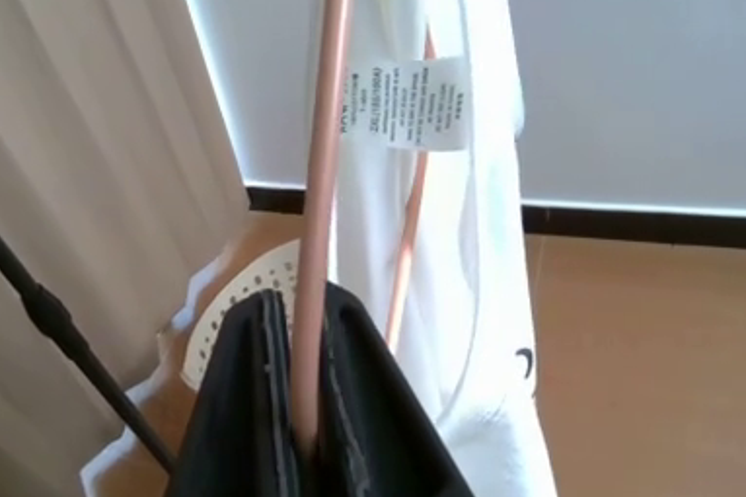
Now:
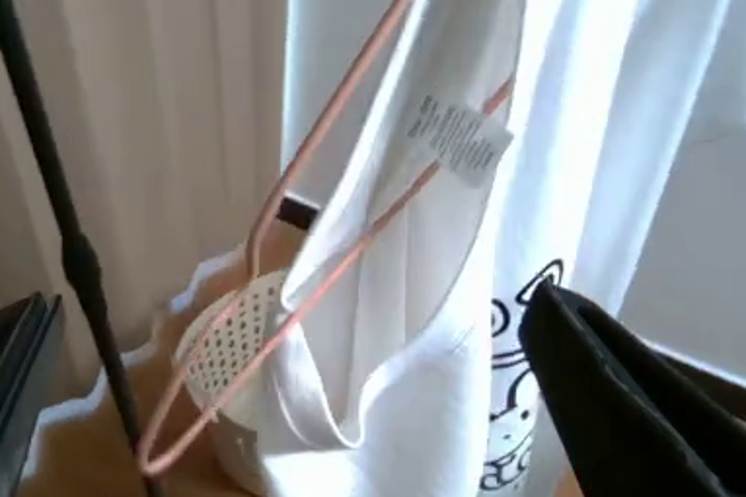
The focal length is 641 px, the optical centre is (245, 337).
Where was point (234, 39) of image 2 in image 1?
[149, 58]
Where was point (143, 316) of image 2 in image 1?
[146, 347]
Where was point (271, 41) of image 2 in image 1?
[186, 49]
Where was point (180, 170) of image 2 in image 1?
[138, 197]
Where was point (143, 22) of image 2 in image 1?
[54, 70]
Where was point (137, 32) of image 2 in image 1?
[52, 81]
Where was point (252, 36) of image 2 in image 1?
[165, 49]
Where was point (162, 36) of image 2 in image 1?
[77, 77]
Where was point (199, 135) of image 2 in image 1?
[145, 159]
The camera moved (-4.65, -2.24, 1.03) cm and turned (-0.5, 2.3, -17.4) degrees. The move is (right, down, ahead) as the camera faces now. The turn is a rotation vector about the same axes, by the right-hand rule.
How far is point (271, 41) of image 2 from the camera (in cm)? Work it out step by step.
Same point in image 1: (186, 49)
Lens distortion: small
Without the rotation = (186, 49) rotated by (0.5, -2.3, 17.4) degrees = (250, 33)
Parallax in x = 250 - 271 = -21 px
Pixels from centre = 250 - 245 = 5 px
Depth = (focal length * move right - pixels from centre * move ahead) / parallax = (641 * (-4.65) - 5 * 1.03) / (-21) = (-2980.65 - 5.15) / (-21) = -2985.8 / (-21) = 142.2 cm
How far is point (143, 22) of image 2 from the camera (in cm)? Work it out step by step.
Same point in image 1: (54, 70)
Lens distortion: small
Without the rotation = (54, 70) rotated by (0.5, -2.3, 17.4) degrees = (116, 11)
Parallax in x = 116 - 143 = -27 px
Pixels from centre = 116 - 245 = -129 px
Depth = (focal length * move right - pixels from centre * move ahead) / parallax = (641 * (-4.65) - (-129) * 1.03) / (-27) = (-2980.65 - (-132.87)) / (-27) = -2847.78 / (-27) = 105.5 cm
